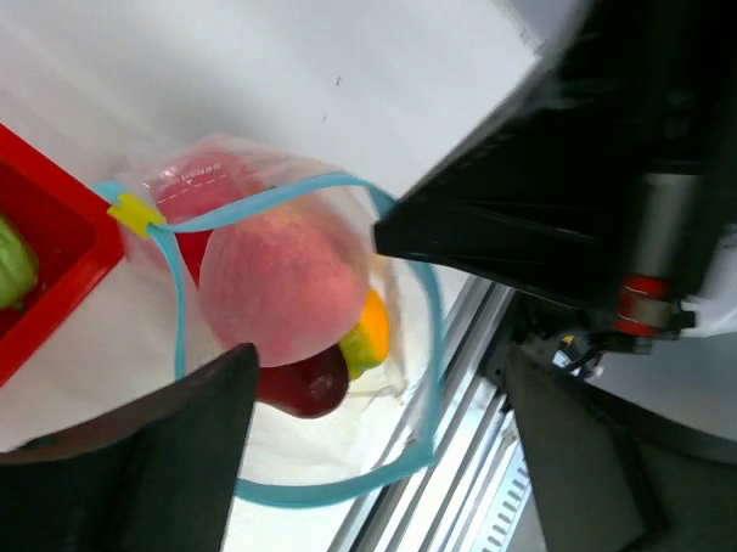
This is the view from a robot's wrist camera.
Is nudging the food at 17,258 to the right in the camera frame the way to close the gap between it and the gripper? Format: JSON
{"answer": "yes"}
If you stood where the camera is, facing the same way, which way, left or right, would you turn your head to look straight at the red tray at 61,218? Format: JSON
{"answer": "left"}
If x were measured rightward from the left edge, which of the red tray at 61,218 and the image centre would have the higher x, the centre or the object? Format: JSON
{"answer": "the centre"}
